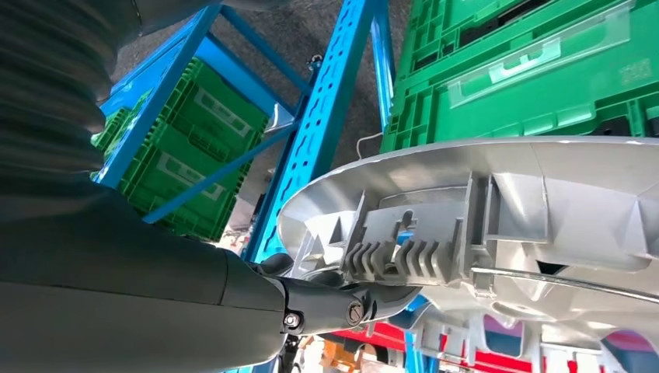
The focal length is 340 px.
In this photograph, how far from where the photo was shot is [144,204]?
0.793m

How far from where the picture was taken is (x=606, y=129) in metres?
0.277

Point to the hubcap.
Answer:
(506,195)

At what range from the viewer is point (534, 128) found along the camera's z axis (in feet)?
1.083
